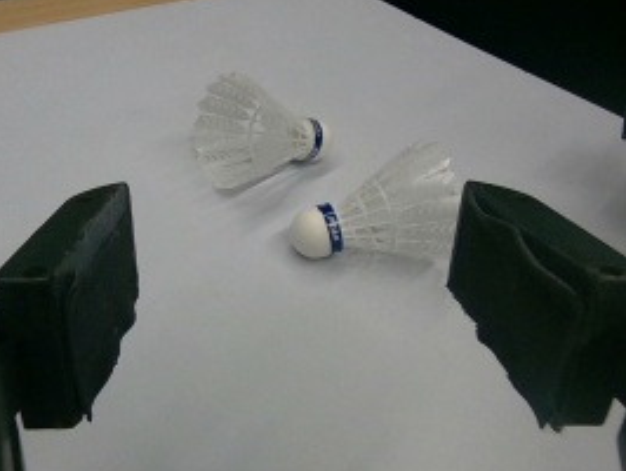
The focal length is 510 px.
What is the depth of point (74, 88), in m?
0.339
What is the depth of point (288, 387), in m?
0.212
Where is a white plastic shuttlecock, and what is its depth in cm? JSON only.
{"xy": [252, 137], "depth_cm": 30.2}
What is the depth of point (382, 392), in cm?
21.9
